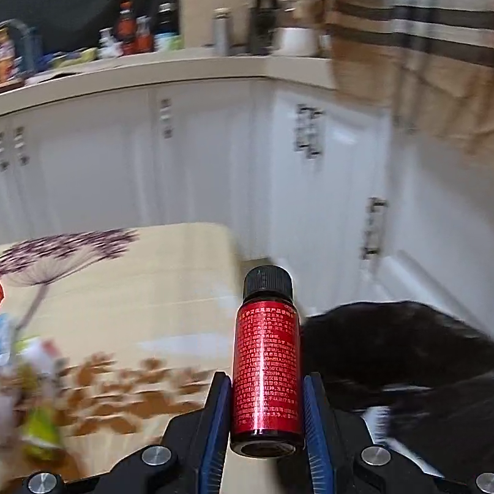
direction to move the small red bottle to reach the black-lined trash bin located at (439, 361), left or right: right
depth from camera, the black-lined trash bin located at (439, 361) vs the small red bottle: farther
